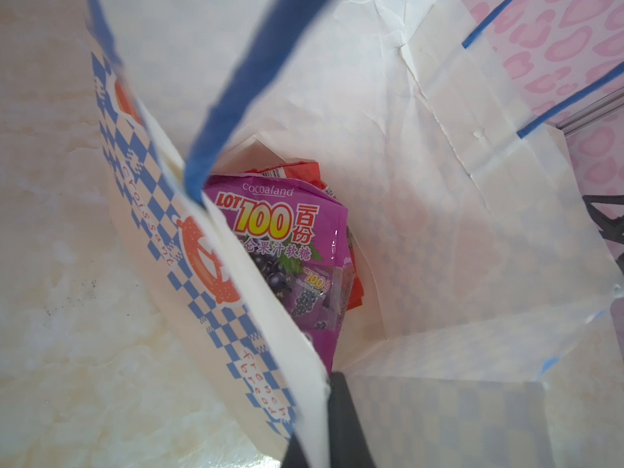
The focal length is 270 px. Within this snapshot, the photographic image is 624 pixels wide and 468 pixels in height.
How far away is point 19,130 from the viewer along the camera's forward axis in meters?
0.291

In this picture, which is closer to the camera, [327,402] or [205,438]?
[327,402]

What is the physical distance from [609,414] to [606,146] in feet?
1.919

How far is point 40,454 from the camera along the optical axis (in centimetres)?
23.9

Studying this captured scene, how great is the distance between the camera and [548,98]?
63.2 centimetres

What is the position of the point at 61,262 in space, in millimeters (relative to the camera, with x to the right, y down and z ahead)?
(-241, 25, 275)

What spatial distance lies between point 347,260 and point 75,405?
27.1 cm

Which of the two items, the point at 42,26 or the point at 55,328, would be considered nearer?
the point at 55,328

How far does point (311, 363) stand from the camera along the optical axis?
80 mm

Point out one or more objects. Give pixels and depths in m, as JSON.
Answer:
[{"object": "paper bag", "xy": [450, 201], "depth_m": 0.208}]

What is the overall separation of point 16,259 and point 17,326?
0.057 metres

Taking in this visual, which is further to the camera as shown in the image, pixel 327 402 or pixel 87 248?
pixel 87 248

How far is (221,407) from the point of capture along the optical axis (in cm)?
28.6

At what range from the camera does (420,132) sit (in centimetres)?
21.4

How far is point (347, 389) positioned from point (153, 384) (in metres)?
0.269

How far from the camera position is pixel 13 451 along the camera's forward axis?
0.768 feet

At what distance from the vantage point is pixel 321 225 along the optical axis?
22.2 cm

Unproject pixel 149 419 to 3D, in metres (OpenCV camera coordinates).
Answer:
(-0.153, 0.165, 0.266)
